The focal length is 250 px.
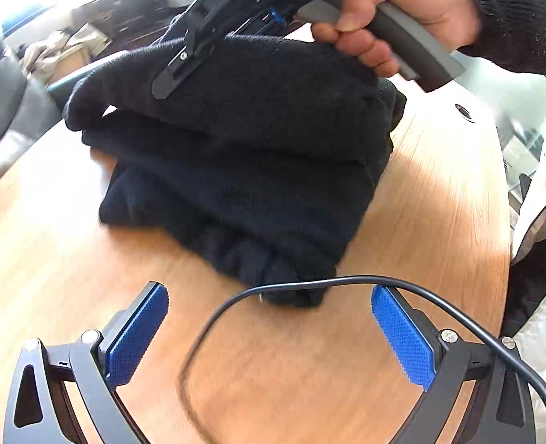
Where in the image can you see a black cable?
[214, 318]

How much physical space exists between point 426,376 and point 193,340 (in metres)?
0.17

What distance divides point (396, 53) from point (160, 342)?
295 millimetres

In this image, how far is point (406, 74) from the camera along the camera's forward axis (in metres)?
0.14

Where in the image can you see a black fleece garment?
[242, 157]

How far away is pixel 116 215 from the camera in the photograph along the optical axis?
207mm

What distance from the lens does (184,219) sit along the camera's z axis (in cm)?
21.6

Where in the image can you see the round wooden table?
(62, 261)

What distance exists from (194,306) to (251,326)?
50 millimetres

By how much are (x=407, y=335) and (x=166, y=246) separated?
206mm

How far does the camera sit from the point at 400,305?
0.09 meters

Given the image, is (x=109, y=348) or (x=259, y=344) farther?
(x=259, y=344)

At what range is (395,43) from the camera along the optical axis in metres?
0.13

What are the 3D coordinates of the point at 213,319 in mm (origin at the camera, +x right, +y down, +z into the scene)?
(-49, 80, 188)

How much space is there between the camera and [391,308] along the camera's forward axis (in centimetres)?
9.5

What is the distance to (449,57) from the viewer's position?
0.12 m

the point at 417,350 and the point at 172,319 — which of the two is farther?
the point at 172,319

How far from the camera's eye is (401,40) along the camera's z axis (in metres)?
0.12

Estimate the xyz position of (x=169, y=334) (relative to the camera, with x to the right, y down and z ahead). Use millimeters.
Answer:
(-86, 93, 178)

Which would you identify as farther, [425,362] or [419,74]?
[419,74]
